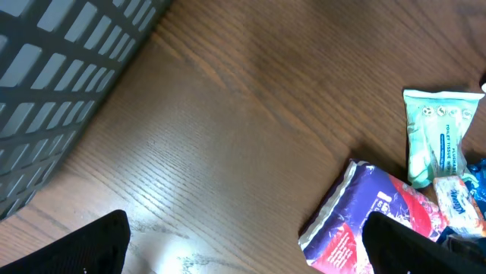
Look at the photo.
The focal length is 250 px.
The lateral correction needed for the green packet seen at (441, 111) is to the right.
The camera sees the green packet at a depth of 29 centimetres.
